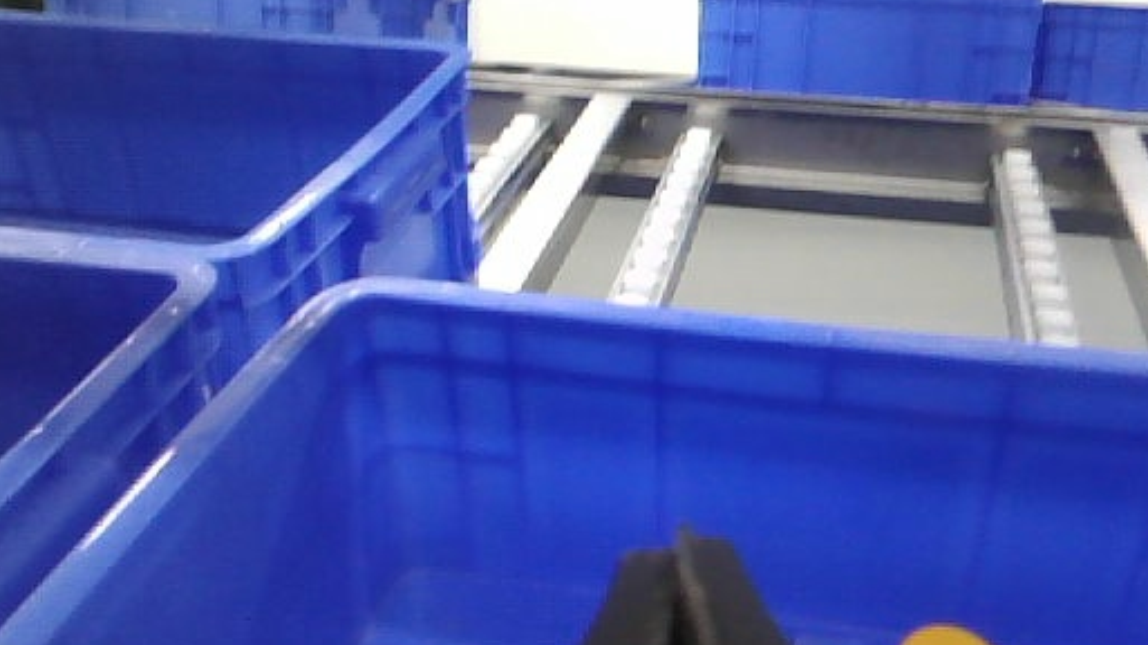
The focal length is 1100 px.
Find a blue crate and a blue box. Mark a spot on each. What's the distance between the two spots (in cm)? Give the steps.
Blue crate: at (934, 39), depth: about 142.2 cm
Blue box: at (1113, 59), depth: about 169.1 cm
Gap in the image plane: about 34.1 cm
Depth gap = 169.1 - 142.2 = 26.9 cm
Straight-line distance = sqrt(gap in the image plane^2 + depth gap^2) = sqrt(34.1^2 + 26.9^2) = 43.4 cm
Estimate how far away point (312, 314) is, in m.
0.452
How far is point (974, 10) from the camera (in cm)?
140.5
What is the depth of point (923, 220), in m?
1.074
